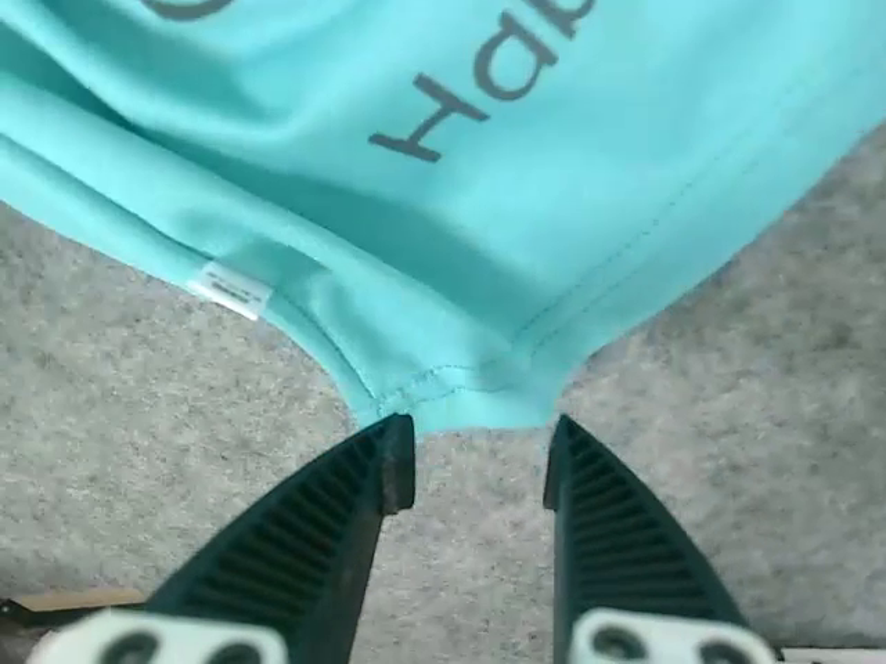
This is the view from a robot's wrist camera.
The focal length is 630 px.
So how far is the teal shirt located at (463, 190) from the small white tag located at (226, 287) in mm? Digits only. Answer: 65
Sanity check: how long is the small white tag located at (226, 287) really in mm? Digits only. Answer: 18
